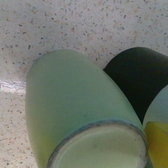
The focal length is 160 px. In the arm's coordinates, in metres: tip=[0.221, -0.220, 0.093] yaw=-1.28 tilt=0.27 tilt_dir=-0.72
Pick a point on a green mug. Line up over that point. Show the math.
Green mug: pixel (68, 96)
Spot straight below the gripper: (66, 129)
Offset right in the image: about 0.000 m
Offset up in the image: about 0.022 m
Image right, in the arm's axes = (cos(yaw), sin(yaw)) = (cos(-1.28), sin(-1.28)) = (0.287, -0.958)
Image up, in the arm's axes = (-sin(yaw), cos(yaw)) = (0.958, 0.287)
Move = offset right * image right + offset up * image up = 0.000 * (0.287, -0.958) + 0.022 * (0.958, 0.287) = (0.021, 0.006) m
New position = tip + move = (0.221, -0.220) + (0.021, 0.006) = (0.242, -0.214) m
Length of the move = sqrt(0.021^2 + 0.006^2) = 0.022 m
Lined up to begin with (within 0.02 m)? 0.022 >= 0.02, so no
